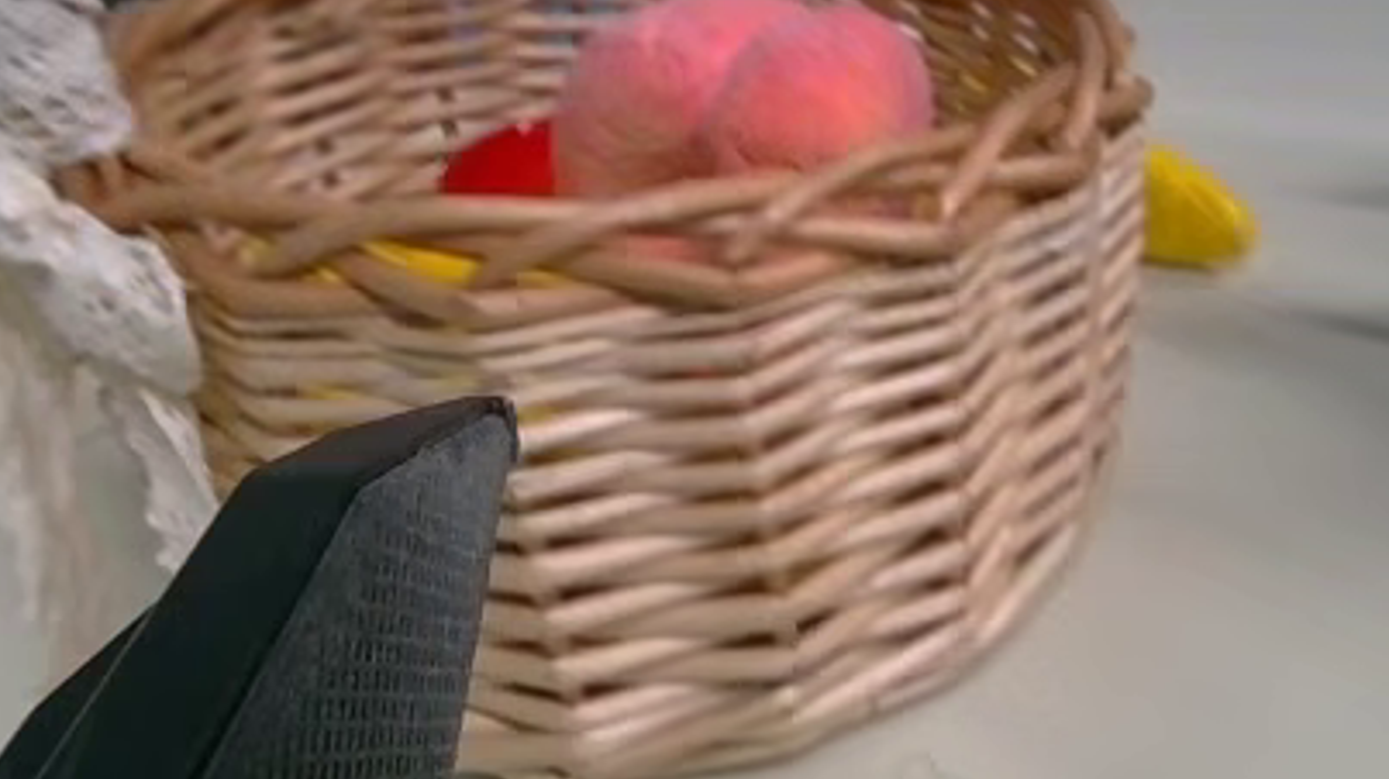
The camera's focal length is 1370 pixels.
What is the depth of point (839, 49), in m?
0.224
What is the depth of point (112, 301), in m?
0.173
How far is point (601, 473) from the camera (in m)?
0.185
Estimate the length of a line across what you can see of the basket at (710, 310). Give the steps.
Actual size ≈ 15.6 cm
Edges: (196, 417), (1141, 222)
Size in pixels = √((1141 - 196)² + (417 - 222)²) = 965 px
